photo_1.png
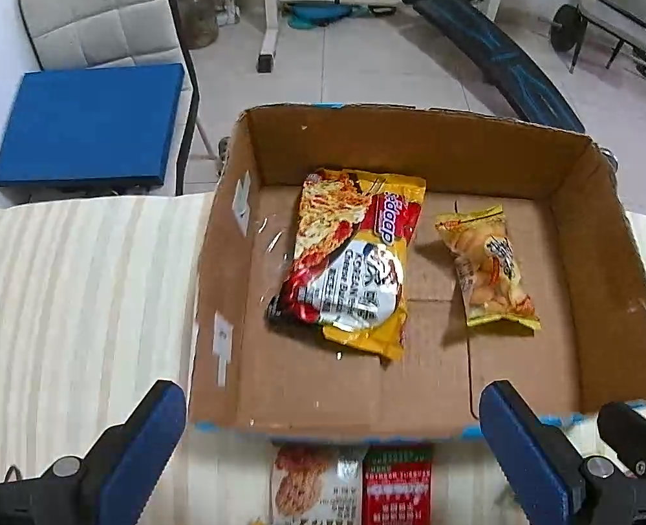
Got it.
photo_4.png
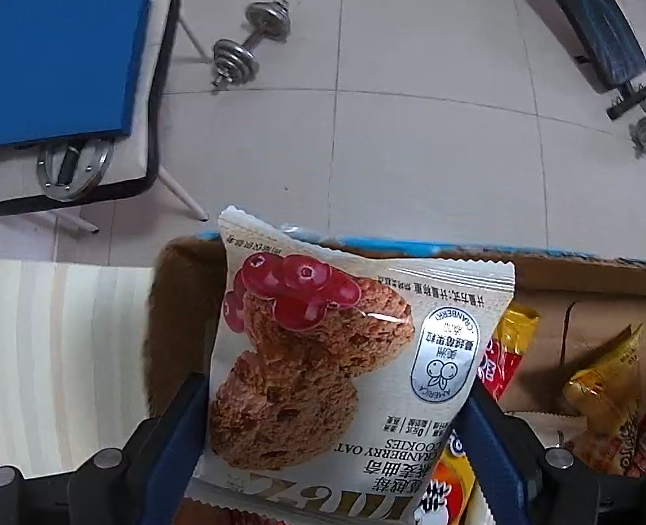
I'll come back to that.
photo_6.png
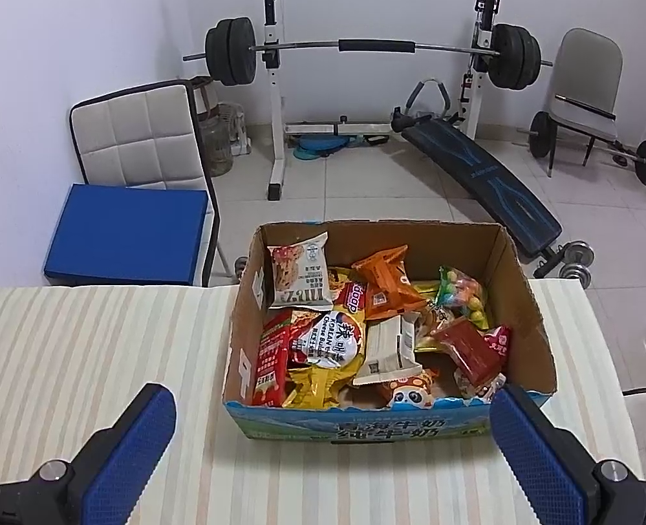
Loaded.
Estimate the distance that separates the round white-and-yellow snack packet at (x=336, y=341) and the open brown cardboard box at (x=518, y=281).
23.4 cm

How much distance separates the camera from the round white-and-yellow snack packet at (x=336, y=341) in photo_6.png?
46.6 cm

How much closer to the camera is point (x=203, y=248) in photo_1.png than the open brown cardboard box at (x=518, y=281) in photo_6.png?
17.4 cm

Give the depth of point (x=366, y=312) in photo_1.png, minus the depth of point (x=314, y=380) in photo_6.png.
-9.6 cm

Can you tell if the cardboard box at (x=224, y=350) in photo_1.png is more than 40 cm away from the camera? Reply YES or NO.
NO

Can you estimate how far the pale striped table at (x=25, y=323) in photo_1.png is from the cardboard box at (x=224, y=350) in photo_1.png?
27.0 cm

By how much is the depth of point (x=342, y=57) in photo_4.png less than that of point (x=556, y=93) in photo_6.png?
76.7 cm

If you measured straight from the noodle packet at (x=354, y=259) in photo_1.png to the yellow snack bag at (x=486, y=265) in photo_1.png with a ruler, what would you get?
12.0 cm

